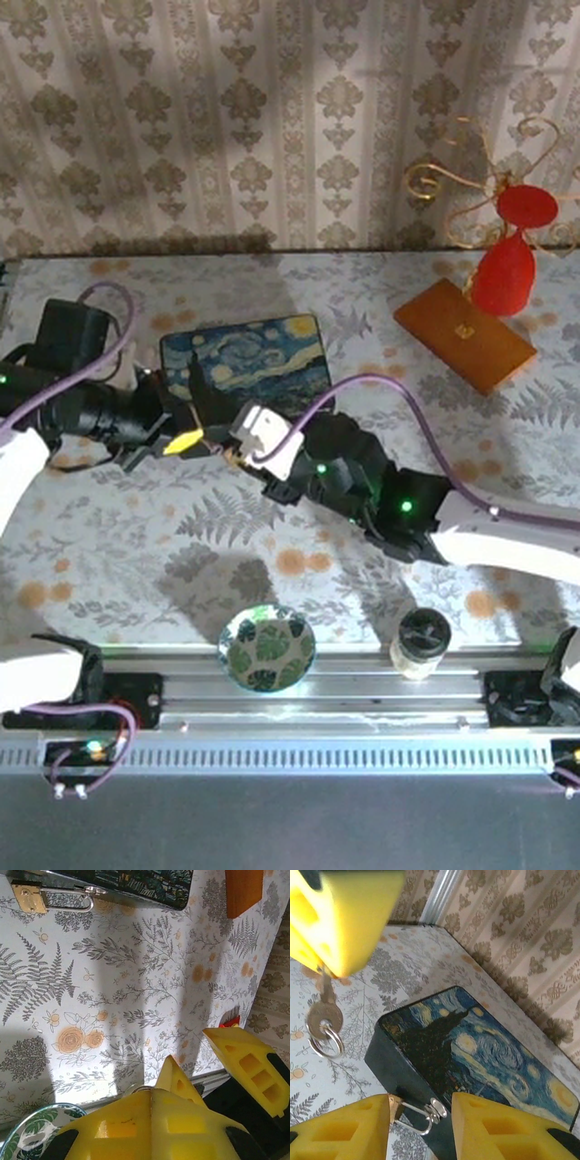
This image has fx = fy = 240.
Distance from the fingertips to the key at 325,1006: 2.1 inches.
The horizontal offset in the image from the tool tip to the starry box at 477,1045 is 3.1 inches right.
